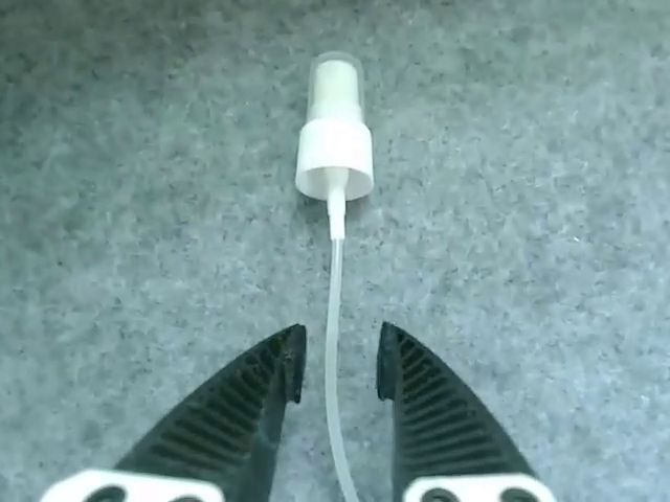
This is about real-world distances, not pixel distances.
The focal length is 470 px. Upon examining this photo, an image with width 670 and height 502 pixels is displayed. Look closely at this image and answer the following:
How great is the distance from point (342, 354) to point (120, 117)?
0.108 metres

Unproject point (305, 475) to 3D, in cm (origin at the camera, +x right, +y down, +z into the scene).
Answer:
(-1.2, 6.3, 13.2)

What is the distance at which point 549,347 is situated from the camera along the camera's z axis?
5.54 inches

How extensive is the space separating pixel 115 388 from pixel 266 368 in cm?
6.0

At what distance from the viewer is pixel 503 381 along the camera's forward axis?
0.454 feet

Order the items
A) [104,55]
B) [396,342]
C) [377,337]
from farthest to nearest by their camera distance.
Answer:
[104,55]
[377,337]
[396,342]

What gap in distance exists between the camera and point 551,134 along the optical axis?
157mm

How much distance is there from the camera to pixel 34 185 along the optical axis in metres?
0.154

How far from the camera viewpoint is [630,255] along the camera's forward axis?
0.147 m

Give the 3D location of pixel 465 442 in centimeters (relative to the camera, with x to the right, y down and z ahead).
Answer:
(2.1, 3.5, 8.7)

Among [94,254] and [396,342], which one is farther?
[94,254]

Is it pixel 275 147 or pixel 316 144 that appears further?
pixel 275 147

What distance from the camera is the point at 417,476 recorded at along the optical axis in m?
0.079

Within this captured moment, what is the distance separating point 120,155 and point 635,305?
169mm

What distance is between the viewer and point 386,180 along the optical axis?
0.503ft

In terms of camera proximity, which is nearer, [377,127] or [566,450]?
[566,450]

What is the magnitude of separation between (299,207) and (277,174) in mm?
14

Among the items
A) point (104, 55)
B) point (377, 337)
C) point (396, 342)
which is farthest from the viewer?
point (104, 55)

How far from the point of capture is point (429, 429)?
0.090 metres

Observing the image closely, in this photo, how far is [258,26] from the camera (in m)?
0.167

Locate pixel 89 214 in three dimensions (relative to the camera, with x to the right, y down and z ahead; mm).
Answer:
(-82, -12, 151)

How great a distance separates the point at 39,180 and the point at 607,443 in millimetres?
192

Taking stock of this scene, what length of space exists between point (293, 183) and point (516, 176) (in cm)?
7.2
